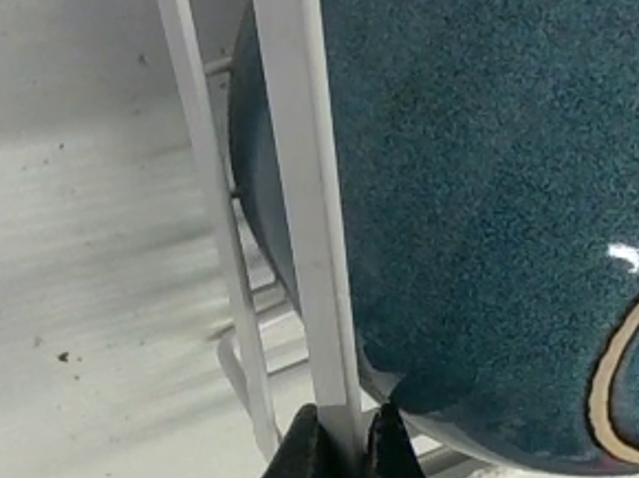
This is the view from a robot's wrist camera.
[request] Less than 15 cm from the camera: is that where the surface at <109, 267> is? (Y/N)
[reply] N.
